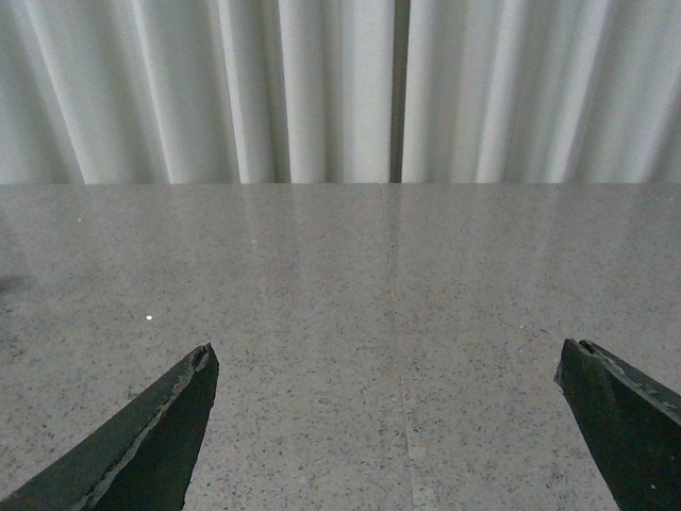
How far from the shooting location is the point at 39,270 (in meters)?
0.44

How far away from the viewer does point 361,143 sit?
2.128 feet

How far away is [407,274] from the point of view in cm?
43.2

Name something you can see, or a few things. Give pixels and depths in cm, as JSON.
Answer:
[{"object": "curtain", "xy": [319, 86], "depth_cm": 61.6}]

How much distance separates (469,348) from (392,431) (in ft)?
0.34

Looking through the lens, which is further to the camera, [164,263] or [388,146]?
[388,146]

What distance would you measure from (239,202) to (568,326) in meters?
0.43

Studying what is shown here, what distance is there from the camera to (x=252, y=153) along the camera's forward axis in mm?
662

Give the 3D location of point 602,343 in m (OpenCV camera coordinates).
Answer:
(0.213, 0.067, 0.341)

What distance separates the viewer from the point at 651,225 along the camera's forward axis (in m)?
0.53

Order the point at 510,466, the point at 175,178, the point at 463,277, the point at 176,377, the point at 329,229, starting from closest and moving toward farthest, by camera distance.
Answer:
the point at 176,377, the point at 510,466, the point at 463,277, the point at 329,229, the point at 175,178

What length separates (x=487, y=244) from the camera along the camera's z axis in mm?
487

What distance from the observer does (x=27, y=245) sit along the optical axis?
1.619ft

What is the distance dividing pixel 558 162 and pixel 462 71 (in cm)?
20.8

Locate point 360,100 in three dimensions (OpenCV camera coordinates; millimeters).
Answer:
(28, -233, 615)

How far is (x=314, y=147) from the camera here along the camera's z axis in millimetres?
655

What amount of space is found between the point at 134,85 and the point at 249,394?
0.55 metres

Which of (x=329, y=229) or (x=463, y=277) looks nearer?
(x=463, y=277)
